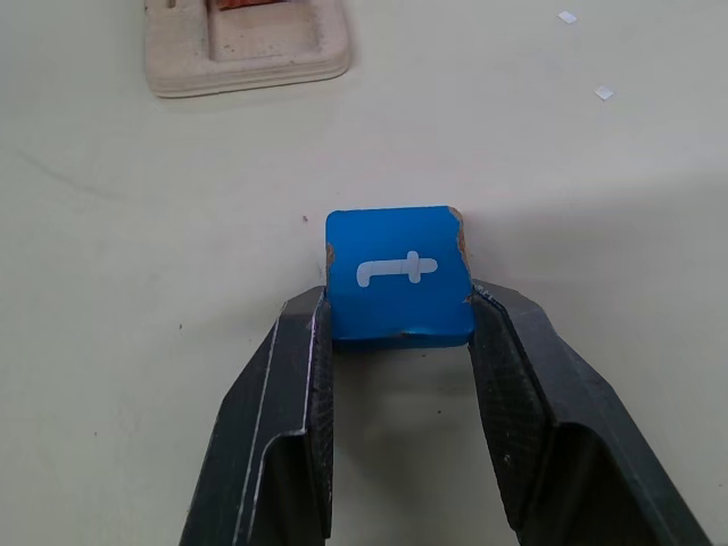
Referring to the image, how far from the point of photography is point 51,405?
0.10 meters

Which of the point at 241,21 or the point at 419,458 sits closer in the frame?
the point at 419,458

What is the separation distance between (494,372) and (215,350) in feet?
0.20

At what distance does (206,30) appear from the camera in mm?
134

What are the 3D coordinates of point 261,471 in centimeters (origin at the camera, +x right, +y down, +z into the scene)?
(-1.2, 2.5, 5.6)

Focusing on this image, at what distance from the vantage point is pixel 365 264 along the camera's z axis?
97 millimetres

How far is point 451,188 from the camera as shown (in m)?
0.12

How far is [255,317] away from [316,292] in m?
0.02

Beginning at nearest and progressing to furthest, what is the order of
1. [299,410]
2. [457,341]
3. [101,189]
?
[299,410], [457,341], [101,189]

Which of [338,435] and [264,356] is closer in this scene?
[264,356]

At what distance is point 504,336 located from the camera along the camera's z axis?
0.243 ft

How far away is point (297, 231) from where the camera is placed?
0.12m

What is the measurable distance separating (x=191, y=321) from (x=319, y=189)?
0.05 metres

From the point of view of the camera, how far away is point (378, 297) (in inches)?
3.67

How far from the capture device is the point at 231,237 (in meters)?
0.12

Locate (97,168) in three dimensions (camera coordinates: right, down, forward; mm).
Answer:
(-72, -28, 122)

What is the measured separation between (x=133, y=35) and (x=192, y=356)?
106mm

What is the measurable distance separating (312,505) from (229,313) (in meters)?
0.05

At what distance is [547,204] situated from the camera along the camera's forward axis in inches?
4.68

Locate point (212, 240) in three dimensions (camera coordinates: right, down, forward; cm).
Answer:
(-3.7, -0.8, 11.4)

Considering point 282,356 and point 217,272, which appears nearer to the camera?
point 282,356

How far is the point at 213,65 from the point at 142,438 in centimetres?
10.1

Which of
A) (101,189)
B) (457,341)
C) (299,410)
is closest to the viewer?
(299,410)
